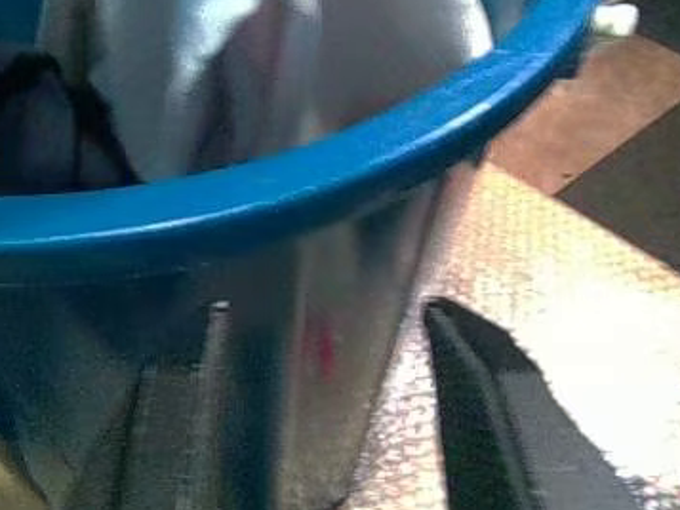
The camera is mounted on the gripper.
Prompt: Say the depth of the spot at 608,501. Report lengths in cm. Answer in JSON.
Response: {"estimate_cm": 7.7}

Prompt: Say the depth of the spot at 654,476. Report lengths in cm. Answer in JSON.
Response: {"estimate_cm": 43.6}

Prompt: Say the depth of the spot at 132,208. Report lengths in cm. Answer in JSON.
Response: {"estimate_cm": 12.7}

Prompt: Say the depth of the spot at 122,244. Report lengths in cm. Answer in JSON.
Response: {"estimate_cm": 12.4}

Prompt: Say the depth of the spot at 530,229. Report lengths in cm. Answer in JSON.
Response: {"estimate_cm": 55.3}

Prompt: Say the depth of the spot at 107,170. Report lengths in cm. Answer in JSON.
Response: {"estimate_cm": 28.8}

